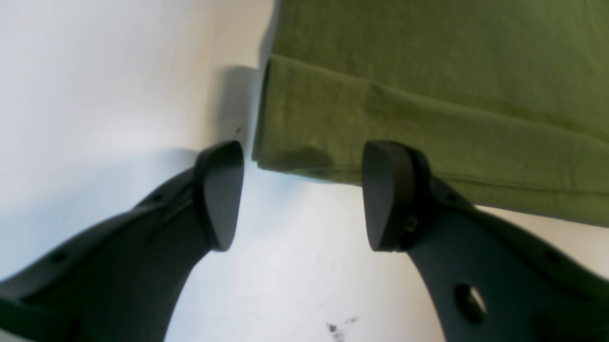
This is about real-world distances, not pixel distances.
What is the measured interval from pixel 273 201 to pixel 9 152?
0.391 feet

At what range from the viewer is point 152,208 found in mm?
67

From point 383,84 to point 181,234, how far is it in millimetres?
136

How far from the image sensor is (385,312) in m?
0.151

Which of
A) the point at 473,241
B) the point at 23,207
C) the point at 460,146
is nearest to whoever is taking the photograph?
the point at 473,241

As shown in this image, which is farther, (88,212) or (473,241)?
(88,212)

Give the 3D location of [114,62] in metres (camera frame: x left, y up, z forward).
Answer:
(0.093, 0.053, 0.122)

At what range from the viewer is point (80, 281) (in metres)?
0.049

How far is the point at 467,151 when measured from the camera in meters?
0.169

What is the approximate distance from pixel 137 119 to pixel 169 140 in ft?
0.056

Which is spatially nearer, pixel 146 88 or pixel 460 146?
pixel 146 88

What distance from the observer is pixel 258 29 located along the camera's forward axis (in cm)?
13.9

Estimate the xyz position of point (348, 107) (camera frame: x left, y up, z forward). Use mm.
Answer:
(-23, 38, 149)

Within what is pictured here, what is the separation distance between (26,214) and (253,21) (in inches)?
5.55

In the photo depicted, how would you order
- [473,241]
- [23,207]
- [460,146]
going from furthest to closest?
[460,146] > [23,207] > [473,241]

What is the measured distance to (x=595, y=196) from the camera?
19.5 centimetres

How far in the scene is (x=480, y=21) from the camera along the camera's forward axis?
0.175 metres

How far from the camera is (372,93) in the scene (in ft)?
0.501

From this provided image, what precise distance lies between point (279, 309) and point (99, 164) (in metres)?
0.113

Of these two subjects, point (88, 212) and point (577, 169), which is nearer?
point (88, 212)

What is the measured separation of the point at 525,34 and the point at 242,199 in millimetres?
228

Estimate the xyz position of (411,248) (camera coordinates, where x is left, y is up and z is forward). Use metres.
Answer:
(-0.034, -0.025, 0.086)

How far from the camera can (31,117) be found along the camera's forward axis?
0.114 metres
